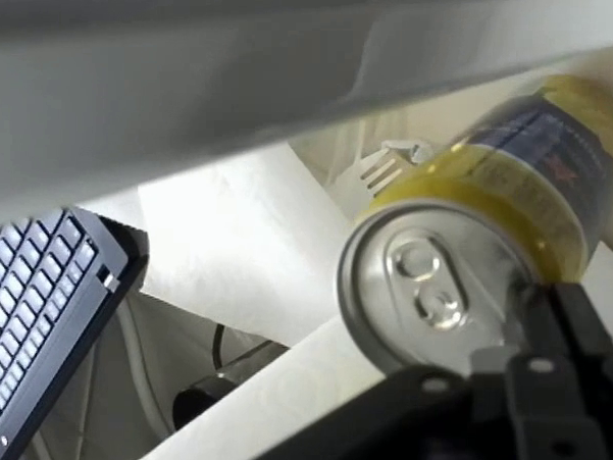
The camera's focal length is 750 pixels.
What's the additional depth of the point at (245, 432) compared with the point at (260, 132)?

8.1 centimetres

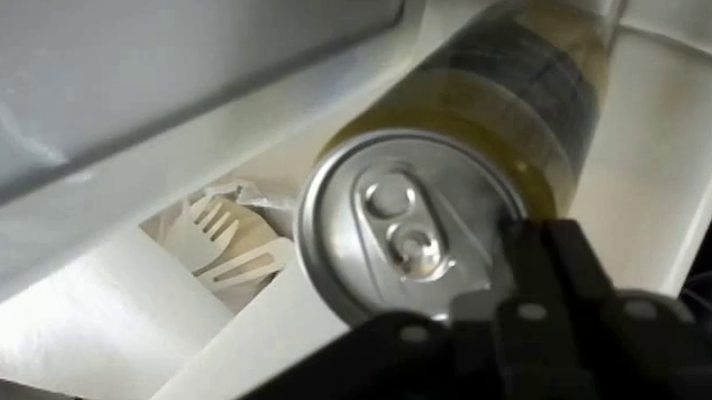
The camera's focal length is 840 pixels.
What's the additional depth of the point at (124, 274) compared with the point at (47, 189)?

22.5 centimetres

